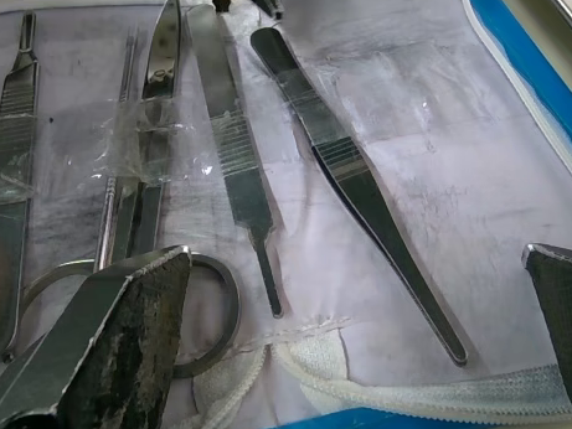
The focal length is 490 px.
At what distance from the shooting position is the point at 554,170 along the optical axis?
0.12m

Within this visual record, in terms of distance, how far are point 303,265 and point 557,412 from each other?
5.8 centimetres

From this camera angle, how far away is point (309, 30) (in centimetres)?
15.8

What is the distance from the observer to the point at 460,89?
5.21 inches

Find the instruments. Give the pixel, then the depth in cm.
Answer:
(223, 146), 12.7 cm

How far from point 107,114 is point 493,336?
113mm

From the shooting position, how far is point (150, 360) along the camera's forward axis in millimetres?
75

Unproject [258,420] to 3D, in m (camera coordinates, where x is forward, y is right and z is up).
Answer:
(0.089, -0.005, -0.038)

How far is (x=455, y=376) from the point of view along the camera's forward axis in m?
0.09

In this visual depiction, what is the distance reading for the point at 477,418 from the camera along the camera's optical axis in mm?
86

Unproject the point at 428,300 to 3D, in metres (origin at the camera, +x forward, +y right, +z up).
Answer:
(0.100, 0.030, -0.018)

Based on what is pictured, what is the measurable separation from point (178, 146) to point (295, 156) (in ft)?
0.10

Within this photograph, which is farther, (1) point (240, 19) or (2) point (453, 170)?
(1) point (240, 19)

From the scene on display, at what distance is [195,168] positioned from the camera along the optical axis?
0.12m

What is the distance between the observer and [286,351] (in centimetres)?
9.6

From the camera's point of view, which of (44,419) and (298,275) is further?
(298,275)

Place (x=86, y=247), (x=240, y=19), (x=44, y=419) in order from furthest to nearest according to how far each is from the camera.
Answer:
(x=240, y=19), (x=86, y=247), (x=44, y=419)

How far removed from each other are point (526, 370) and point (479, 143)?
57mm
